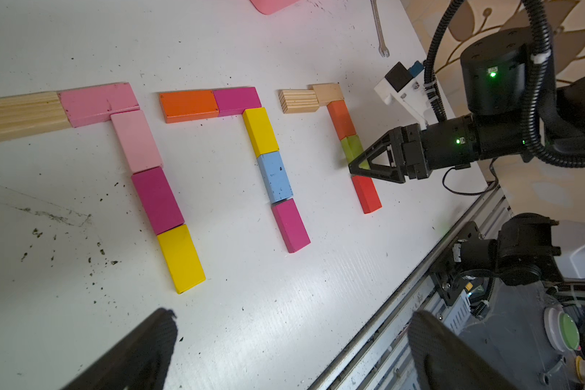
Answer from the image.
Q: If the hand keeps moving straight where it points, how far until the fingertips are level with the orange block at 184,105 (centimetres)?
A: 22.7cm.
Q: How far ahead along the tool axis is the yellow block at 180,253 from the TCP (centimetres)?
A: 12.4cm.
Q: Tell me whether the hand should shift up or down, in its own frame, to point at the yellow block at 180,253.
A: Down.
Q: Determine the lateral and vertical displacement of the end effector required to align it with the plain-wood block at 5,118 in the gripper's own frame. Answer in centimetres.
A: Left by 24.4cm, up by 4.1cm.
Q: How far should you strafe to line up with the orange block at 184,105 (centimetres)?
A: Left by 12.6cm.
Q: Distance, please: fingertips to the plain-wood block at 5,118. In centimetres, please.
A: 28.7cm.
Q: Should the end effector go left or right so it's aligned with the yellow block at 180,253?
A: Left.
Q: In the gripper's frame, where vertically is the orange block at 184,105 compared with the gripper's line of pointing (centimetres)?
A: Up by 3.7cm.
